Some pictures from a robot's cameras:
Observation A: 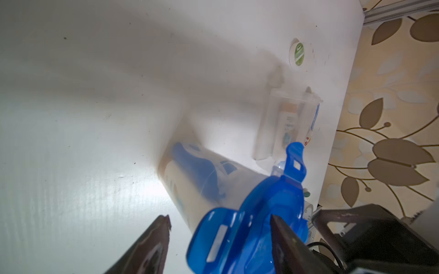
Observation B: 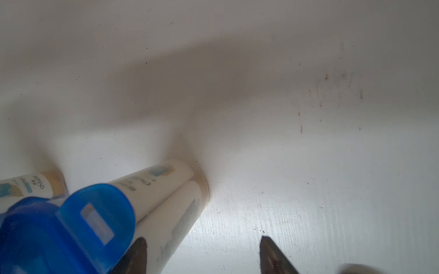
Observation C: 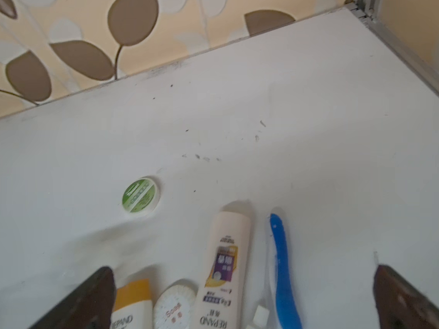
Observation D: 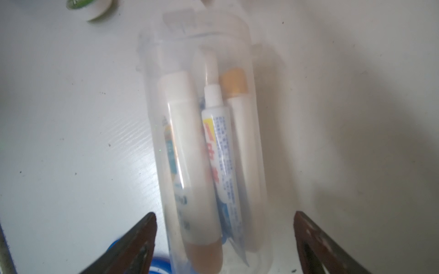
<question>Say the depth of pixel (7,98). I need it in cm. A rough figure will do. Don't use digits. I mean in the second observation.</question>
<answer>Twenty-nine centimetres</answer>
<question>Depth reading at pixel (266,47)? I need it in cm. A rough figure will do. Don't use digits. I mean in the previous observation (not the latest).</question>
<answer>Forty-five centimetres</answer>
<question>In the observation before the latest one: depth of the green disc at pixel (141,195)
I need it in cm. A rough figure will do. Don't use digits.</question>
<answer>Thirty-five centimetres</answer>
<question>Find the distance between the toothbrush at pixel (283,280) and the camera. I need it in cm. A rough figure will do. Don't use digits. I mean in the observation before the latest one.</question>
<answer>Twenty-six centimetres</answer>
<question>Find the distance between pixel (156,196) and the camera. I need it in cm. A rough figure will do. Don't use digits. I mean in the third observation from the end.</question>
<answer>Fifteen centimetres</answer>
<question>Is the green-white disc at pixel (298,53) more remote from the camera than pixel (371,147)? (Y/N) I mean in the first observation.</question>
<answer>N</answer>
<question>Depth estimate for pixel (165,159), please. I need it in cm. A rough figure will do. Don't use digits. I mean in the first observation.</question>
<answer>Twenty centimetres</answer>
